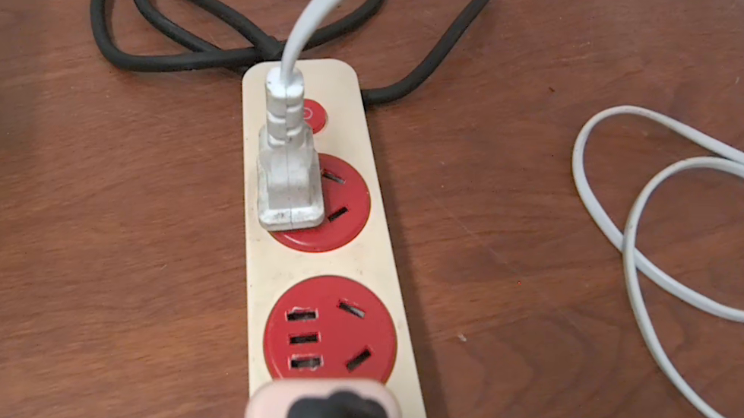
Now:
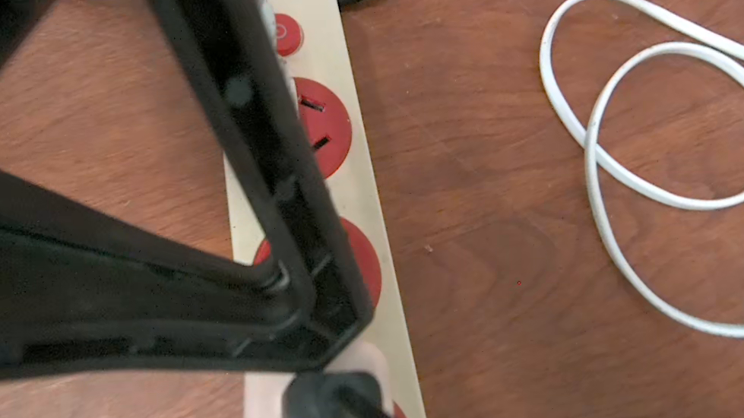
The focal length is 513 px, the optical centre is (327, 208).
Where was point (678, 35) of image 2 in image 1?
[710, 153]
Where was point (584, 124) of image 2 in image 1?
[621, 227]
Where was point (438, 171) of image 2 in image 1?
[472, 261]
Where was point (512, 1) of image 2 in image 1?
[544, 113]
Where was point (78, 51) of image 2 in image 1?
[138, 129]
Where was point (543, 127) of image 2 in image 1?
[579, 228]
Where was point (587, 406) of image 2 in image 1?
out of view
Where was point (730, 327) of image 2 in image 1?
out of view
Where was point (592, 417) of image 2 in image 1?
out of view
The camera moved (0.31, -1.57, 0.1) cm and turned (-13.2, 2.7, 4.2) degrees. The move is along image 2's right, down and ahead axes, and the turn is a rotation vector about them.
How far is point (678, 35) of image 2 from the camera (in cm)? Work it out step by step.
Same point in image 1: (710, 153)
Lens distortion: small, but non-square pixels can throw off triangulation
Depth ≈ 20.8 cm
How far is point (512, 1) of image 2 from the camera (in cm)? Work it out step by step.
Same point in image 1: (544, 113)
Lens distortion: small, but non-square pixels can throw off triangulation
Depth ≈ 21.1 cm
